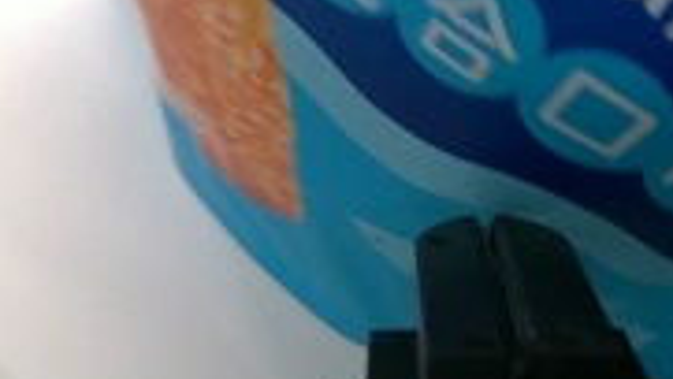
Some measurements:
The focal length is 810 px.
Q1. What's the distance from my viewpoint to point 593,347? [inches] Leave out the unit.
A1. 2.9

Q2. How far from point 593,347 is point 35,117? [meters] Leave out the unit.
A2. 0.152

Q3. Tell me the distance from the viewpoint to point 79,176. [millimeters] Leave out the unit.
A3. 186

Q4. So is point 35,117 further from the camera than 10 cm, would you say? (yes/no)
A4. Yes.

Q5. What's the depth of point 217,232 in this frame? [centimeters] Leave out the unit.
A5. 18.2

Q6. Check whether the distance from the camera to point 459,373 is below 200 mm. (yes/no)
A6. Yes.

